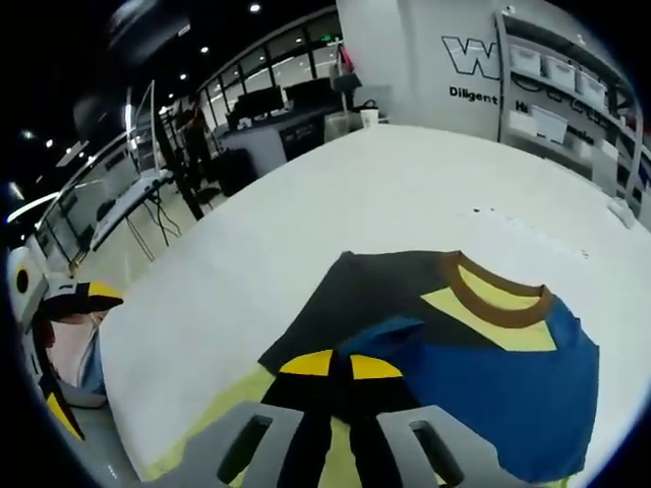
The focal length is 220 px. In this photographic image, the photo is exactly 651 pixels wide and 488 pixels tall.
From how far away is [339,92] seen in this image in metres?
1.844

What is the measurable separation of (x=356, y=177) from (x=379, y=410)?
0.403 m

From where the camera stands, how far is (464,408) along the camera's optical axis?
10.7 cm

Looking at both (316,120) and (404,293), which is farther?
(316,120)

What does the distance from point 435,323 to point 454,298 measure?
35mm

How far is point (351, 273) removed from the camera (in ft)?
0.725

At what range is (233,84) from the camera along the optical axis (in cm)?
339.2

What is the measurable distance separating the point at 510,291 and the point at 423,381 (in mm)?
136

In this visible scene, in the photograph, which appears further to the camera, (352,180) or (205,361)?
(352,180)

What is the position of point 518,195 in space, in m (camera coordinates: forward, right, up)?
(0.299, 0.353, 0.114)

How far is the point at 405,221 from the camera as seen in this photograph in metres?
0.282

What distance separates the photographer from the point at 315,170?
0.470 m

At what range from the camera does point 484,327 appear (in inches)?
5.99

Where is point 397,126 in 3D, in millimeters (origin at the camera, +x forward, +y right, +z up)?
(757, 248, 531)

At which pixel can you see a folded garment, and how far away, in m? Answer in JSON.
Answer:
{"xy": [458, 336], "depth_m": 0.154}

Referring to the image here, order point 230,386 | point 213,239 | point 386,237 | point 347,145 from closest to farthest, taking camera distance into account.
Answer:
point 230,386 < point 386,237 < point 213,239 < point 347,145

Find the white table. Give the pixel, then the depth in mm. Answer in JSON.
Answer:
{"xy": [305, 233], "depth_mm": 294}

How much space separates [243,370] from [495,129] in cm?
258.3

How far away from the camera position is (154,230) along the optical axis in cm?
237.2
